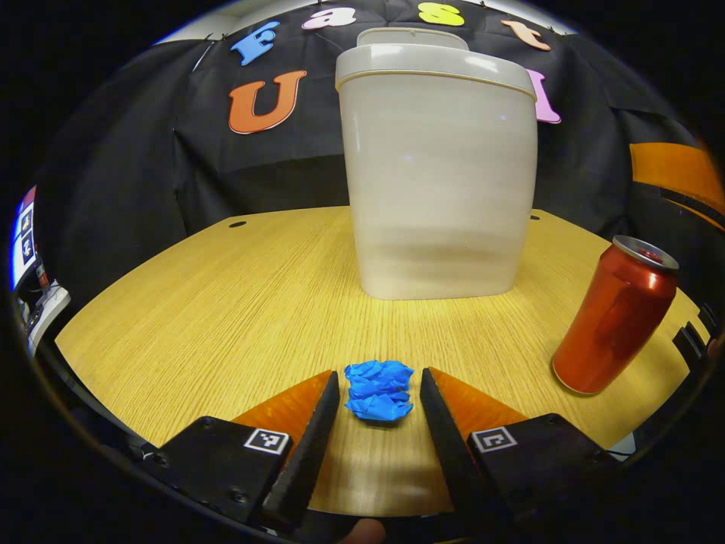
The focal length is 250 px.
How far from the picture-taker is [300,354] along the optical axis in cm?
18.0

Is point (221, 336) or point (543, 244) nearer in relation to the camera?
point (221, 336)

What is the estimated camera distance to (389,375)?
13.0 cm

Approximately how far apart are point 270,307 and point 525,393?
0.25 meters

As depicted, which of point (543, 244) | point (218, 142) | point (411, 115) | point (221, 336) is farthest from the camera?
point (218, 142)

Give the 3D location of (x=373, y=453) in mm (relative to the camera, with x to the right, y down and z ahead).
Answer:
(4, 116, 101)

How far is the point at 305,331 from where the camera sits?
206 mm

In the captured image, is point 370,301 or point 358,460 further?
point 370,301

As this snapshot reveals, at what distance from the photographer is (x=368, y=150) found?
17.1 cm

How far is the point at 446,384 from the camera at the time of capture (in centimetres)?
11.8

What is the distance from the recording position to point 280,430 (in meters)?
0.08

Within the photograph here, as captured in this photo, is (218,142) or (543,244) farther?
(218,142)

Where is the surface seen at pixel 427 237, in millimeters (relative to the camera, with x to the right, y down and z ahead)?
(56, -34, 202)

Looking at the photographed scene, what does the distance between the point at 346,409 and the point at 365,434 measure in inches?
0.96

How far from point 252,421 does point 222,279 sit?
0.28 metres

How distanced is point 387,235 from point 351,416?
0.531 ft

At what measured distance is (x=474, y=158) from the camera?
0.523ft

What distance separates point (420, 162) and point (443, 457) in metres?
0.21

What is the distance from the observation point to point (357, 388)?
12.3 cm

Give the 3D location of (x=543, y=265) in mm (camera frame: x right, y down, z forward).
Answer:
(259, -13, 279)

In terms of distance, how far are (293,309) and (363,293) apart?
7.6 cm

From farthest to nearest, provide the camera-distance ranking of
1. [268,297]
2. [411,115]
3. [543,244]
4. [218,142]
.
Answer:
[218,142]
[543,244]
[268,297]
[411,115]

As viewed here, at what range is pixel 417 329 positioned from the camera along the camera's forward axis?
0.653 ft
